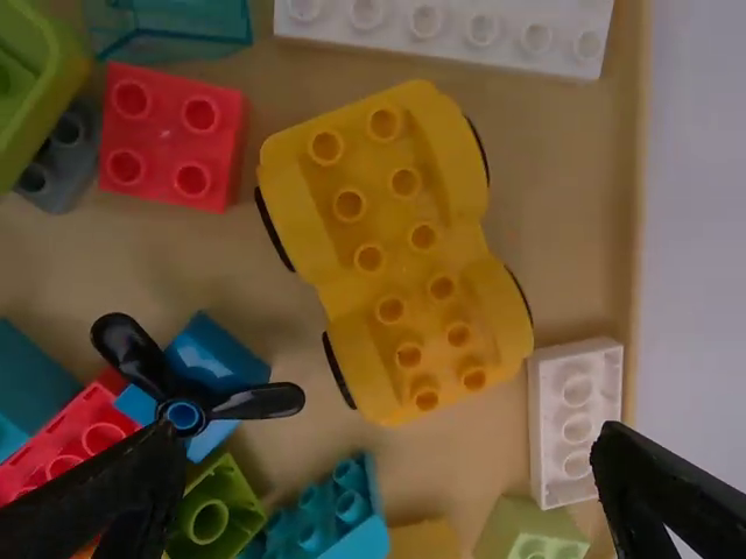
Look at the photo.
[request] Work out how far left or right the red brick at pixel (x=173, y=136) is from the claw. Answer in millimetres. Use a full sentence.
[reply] To line the gripper up with the red brick at pixel (x=173, y=136), it needs to move 54 millimetres to the left.
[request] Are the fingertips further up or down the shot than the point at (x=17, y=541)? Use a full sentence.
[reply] In the shot, the fingertips appear further up.
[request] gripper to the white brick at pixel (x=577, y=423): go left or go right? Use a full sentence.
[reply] With the gripper as reference, the white brick at pixel (x=577, y=423) sits to the right.
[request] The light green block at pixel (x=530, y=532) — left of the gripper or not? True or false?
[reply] False
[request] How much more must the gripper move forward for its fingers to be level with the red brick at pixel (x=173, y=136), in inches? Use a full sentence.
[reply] For the fingertips to be even with the red brick at pixel (x=173, y=136), the arm must advance 2.0 inches.
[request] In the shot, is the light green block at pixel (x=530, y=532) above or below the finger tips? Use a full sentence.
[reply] The light green block at pixel (x=530, y=532) appears below the finger tips in the shot.
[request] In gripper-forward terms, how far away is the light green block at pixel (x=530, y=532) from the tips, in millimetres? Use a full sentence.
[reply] Looking down the gripper's axis, the fingertips are behind the light green block at pixel (x=530, y=532) by 43 millimetres.
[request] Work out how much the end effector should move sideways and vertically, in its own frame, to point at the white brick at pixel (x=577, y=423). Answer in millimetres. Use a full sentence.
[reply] Move the gripper 72 millimetres to the right and 49 millimetres down.
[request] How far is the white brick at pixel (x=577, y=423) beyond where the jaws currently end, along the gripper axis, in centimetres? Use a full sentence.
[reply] Along where the gripper points, the separation between its tips and the white brick at pixel (x=577, y=423) is 5.9 centimetres.
